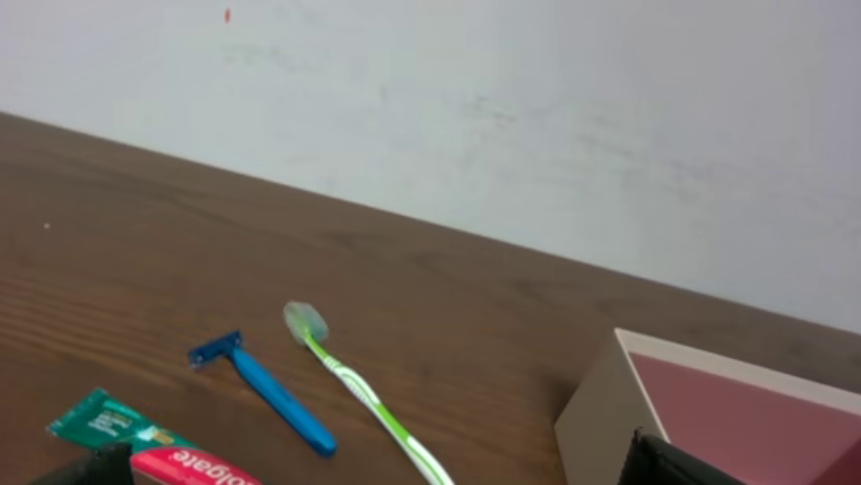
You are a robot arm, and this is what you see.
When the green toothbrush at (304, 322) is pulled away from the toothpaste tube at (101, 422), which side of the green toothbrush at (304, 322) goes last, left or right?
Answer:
Left
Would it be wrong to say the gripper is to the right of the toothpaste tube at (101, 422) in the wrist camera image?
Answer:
No
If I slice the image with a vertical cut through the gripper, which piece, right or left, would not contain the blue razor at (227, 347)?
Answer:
Right
